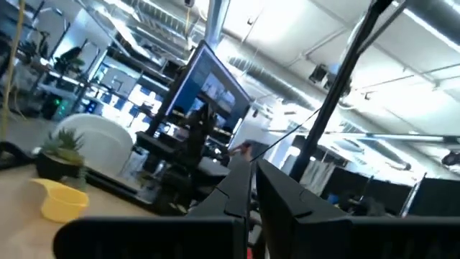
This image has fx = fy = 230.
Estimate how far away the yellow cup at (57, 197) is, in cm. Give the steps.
Real size ≈ 7.7 cm
Opposite edges: (49, 219), (62, 184)
Size in pixels = √((62 − 49)² + (219 − 184)²) = 37 px
Depth = focal length × real size / size in pixels = 230 × 7.7 / 37 = 47.9 cm
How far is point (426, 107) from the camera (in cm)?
402.4
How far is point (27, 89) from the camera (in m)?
4.243
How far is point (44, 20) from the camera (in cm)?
434.5
